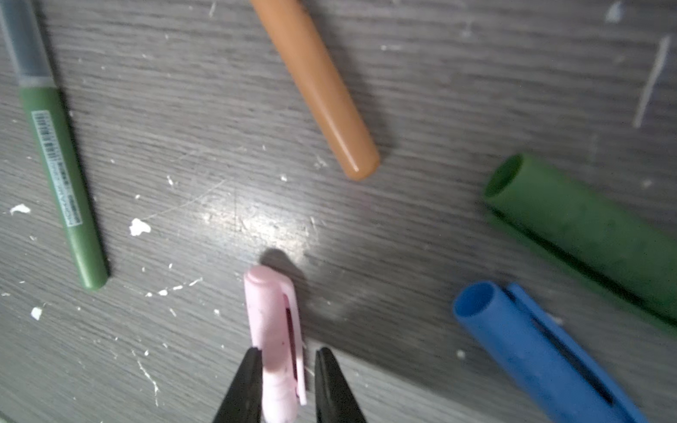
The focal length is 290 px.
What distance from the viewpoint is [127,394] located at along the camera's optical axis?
14.3cm

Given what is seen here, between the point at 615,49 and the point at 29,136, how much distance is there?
0.635 feet

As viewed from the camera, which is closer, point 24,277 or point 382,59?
point 382,59

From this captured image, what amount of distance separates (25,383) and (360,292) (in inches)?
9.41

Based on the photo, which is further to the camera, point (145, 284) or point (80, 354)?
point (80, 354)

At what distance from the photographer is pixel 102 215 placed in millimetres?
109

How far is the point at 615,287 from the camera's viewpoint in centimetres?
8.2

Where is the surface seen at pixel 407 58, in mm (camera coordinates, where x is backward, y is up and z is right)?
(-75, 36, 17)

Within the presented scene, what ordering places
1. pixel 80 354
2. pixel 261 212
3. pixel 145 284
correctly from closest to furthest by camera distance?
pixel 261 212, pixel 145 284, pixel 80 354

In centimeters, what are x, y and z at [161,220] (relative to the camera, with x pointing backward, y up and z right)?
(-10.4, -0.3, -7.0)

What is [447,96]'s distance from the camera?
77 millimetres

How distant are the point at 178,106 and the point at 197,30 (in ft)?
0.08

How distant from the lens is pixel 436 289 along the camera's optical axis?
9.4cm

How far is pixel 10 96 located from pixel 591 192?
19.8cm

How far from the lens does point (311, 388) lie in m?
0.12

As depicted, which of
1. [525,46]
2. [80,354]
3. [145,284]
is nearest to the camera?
[525,46]

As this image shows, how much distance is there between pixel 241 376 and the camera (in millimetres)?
77

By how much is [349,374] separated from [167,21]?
127mm

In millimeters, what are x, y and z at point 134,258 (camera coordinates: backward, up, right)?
(-113, -19, -88)

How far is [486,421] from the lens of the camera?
10.5 centimetres

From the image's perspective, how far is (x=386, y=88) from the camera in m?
0.08

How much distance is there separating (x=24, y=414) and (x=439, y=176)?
0.30 metres

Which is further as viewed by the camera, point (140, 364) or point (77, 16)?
point (140, 364)
